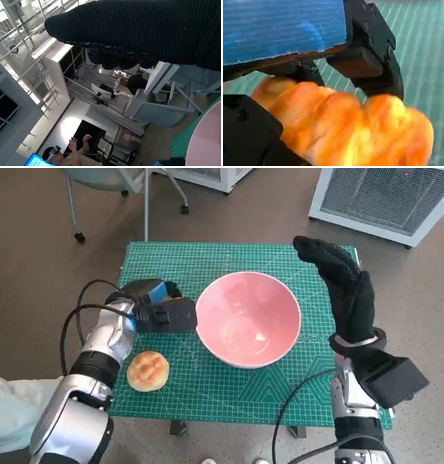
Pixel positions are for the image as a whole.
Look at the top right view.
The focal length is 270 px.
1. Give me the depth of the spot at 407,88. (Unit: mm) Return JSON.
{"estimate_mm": 206}
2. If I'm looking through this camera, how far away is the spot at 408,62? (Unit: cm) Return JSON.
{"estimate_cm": 22.9}
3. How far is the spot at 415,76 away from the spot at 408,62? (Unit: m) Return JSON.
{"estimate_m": 0.021}
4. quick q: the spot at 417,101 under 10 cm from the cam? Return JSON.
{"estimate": false}
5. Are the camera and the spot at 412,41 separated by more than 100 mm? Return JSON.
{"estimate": true}
